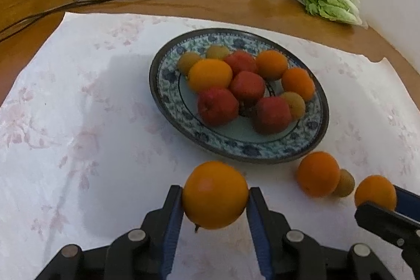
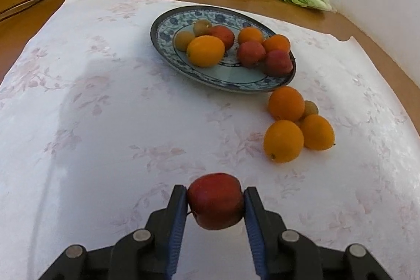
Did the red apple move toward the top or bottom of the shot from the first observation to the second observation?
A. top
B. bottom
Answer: B
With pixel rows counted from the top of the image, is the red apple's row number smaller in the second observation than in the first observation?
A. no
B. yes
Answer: A
